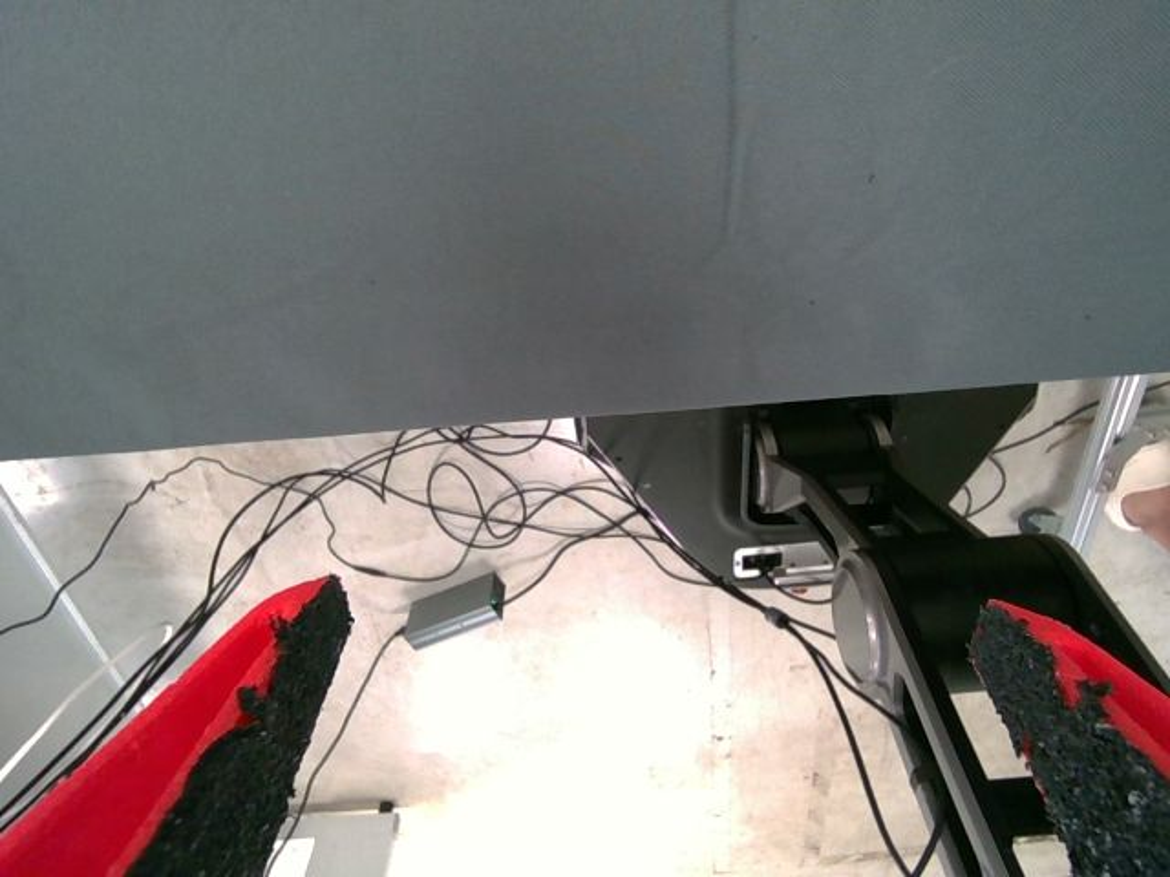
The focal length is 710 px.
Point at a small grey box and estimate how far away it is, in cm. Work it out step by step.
Pixel: (465, 607)
Edge pixels: (407, 627), (503, 593)
Span in pixels = √((503 - 407)² + (627 - 593)²) = 102 px
Real span ≈ 21.2 cm
Distance from the camera = focal length · real span / span in pixels = 710 · 21.2 / 102 = 147.6 cm
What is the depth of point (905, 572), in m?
0.555
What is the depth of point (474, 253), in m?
0.242
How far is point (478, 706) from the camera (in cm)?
170.8
